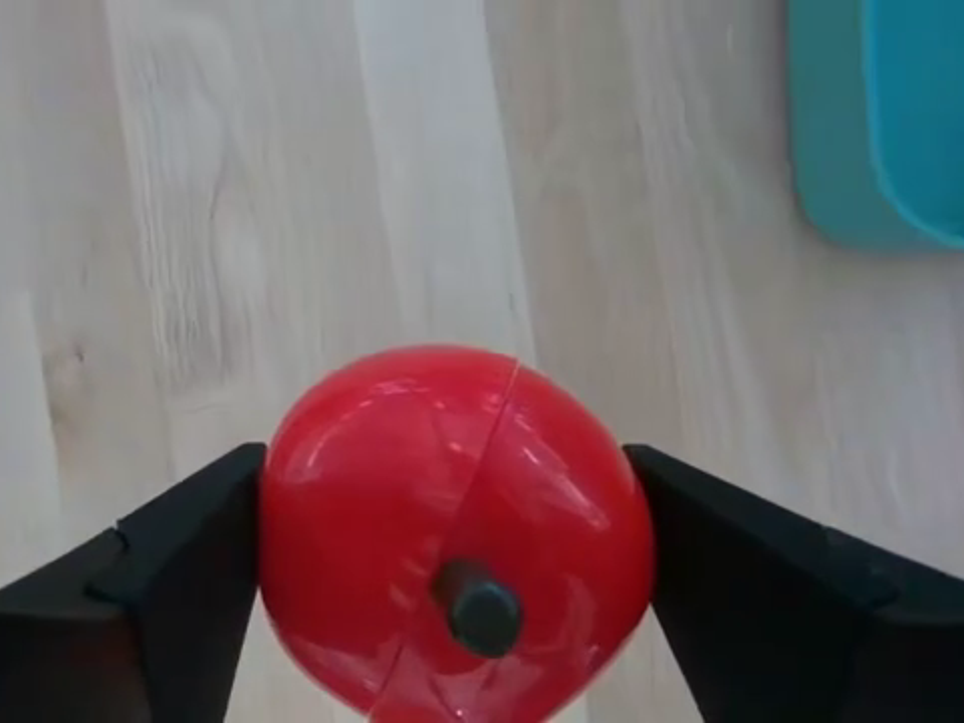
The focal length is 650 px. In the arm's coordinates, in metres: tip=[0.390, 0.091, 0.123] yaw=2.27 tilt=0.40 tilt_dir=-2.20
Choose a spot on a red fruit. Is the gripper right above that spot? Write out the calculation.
Red fruit: at (450, 527)
Going straight down, the gripper lands at: (457, 482)
Gap right in the image ≈ 0.000 m
Gap up in the image ≈ -0.001 m
Image right, in the arm's axes = (cos(yaw), sin(yaw)) = (cos(2.27), sin(2.27)) = (-0.644, 0.765)
Image up, in the arm's axes = (-sin(yaw), cos(yaw)) = (-0.765, -0.644)
Move = gap right × image right + gap up × image up = 0.000 × (-0.644, 0.765) + (-0.001) × (-0.765, -0.644) = (0.001, 0.001) m
Target = tip + move = (0.390, 0.091) + (0.001, 0.001) = (0.391, 0.092) m
Length of the move = √(0.001² + 0.001²) = 0.001 m
Lined up (within 0.02 m)? 0.001 < 0.02, so yes
